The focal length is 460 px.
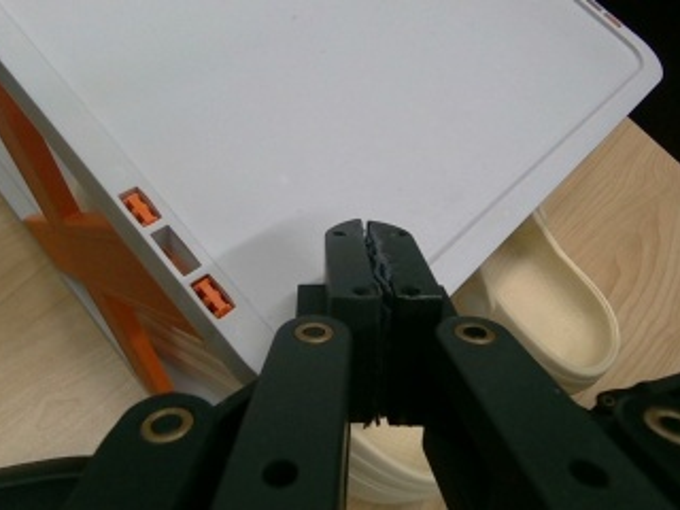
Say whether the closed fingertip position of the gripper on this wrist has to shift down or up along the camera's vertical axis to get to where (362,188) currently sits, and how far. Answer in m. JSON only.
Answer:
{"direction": "up", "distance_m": 0.020}

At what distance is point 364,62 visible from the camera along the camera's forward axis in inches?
6.02

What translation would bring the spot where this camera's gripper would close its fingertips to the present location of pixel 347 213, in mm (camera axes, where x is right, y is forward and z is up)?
(-3, 10, 13)

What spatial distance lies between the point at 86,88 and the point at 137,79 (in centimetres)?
1.3

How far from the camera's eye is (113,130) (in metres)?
0.110

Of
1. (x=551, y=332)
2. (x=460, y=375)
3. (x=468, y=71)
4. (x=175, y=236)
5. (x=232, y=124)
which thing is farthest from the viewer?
(x=551, y=332)

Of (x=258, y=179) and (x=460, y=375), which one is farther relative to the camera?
(x=258, y=179)

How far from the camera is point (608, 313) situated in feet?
1.196

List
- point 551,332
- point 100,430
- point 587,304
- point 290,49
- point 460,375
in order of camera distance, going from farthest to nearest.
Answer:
point 587,304, point 551,332, point 100,430, point 290,49, point 460,375

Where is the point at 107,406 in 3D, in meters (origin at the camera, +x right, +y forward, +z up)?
(-0.119, 0.229, -0.078)

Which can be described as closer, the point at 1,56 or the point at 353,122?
the point at 1,56

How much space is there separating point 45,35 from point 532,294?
0.342 meters

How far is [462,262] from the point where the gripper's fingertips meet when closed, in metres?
0.031

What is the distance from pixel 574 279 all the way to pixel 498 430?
1.205ft

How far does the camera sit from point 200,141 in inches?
4.61

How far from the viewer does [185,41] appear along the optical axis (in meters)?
0.130

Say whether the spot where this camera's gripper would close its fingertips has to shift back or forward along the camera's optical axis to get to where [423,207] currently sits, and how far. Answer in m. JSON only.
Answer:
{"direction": "forward", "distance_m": 0.020}

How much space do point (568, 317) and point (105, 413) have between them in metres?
0.324

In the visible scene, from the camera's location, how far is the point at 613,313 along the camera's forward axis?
371 mm

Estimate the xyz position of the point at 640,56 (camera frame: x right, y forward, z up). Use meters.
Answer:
(0.138, 0.217, 0.091)

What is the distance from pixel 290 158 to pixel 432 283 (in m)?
0.060

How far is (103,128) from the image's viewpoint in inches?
4.21

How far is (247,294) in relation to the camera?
0.102 m

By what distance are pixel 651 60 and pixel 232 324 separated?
0.229 m

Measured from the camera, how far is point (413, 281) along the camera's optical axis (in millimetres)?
82

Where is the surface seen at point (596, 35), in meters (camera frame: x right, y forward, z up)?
(0.117, 0.216, 0.101)

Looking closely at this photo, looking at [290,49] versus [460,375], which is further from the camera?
[290,49]
